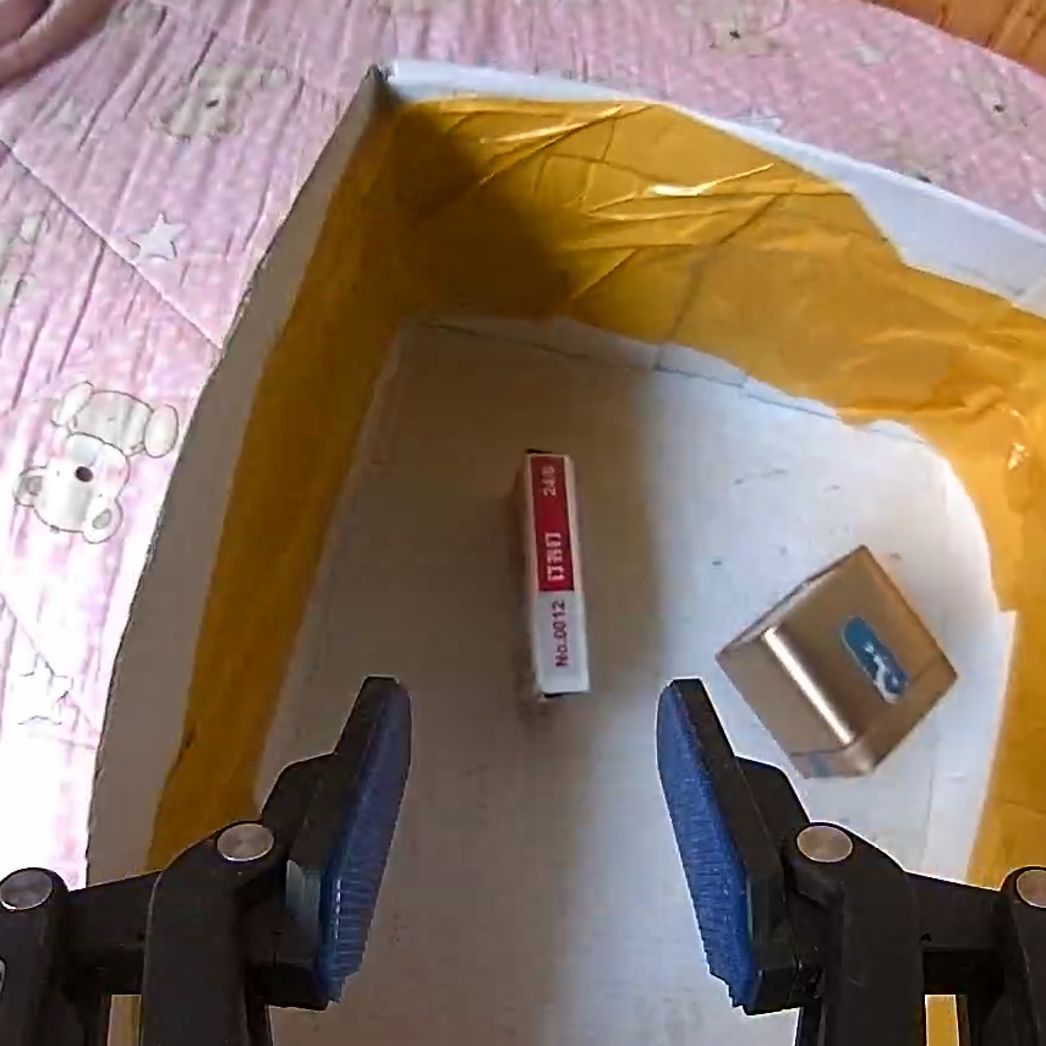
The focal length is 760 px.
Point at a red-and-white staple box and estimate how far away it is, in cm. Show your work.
Location: (549, 592)
Edges: (546, 453), (561, 695)
Apparent size = √((561 − 546)² + (695 − 453)²) = 242 px
True size ≈ 6.7 cm
Depth = focal length × true size / apparent size = 760 × 6.7 / 242 = 21.0 cm
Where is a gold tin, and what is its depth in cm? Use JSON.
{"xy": [836, 661], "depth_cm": 19.3}
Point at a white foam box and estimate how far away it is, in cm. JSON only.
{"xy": [242, 330], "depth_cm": 13.9}
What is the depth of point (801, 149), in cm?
16.3
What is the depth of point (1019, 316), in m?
0.187
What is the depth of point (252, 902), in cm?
6.9
